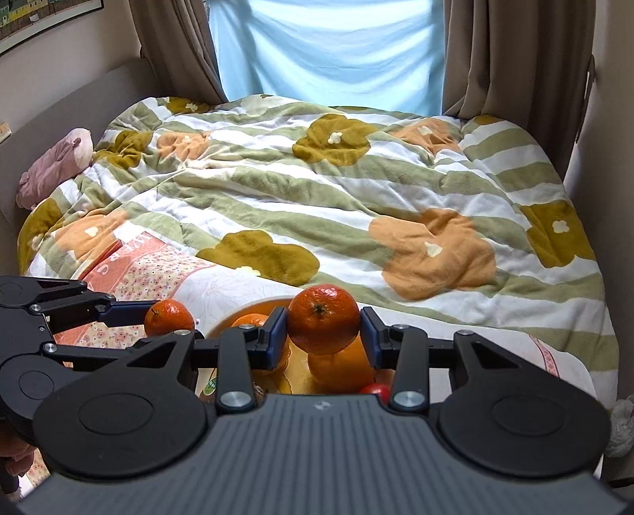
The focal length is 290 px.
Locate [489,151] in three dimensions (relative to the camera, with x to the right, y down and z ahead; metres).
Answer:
(0.544, -0.297, 0.809)

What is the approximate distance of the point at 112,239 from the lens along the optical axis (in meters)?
0.71

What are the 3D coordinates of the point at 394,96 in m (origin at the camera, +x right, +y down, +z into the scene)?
(0.343, -0.681, 1.221)

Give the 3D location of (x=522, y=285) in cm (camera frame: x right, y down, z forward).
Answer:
(40.7, 8.4, 49.2)

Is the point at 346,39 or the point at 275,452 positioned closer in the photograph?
the point at 275,452

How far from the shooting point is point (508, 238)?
0.56 metres

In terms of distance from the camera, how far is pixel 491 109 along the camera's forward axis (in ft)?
2.79

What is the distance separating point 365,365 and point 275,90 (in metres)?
1.50

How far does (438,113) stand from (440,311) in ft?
3.46

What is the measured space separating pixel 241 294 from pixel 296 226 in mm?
338

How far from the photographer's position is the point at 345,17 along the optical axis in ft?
3.39

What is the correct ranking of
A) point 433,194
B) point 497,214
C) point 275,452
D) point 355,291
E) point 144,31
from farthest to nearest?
point 144,31, point 433,194, point 497,214, point 355,291, point 275,452

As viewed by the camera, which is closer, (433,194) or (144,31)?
(433,194)

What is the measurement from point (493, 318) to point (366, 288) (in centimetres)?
25.0

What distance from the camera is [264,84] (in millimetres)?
1382

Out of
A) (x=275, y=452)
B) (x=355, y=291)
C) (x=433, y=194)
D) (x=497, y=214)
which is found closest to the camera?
(x=275, y=452)

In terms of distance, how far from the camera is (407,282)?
54.0 centimetres

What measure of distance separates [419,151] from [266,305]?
26.68 inches

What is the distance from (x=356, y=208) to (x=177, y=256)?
427 mm

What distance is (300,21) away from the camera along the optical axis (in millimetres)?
1099

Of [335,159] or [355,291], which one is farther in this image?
[335,159]

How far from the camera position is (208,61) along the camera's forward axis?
4.074 ft

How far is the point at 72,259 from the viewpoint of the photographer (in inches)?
24.86
